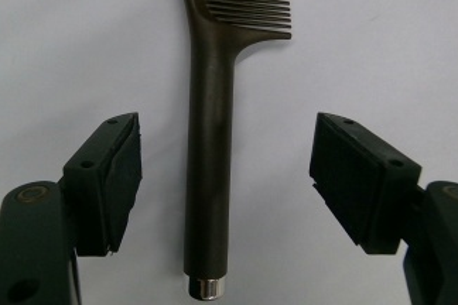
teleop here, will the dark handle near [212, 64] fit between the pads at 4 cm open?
Yep
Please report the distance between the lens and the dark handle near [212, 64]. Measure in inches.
Approx. 5.1 in
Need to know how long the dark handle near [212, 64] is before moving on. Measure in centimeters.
Approx. 9.5 cm
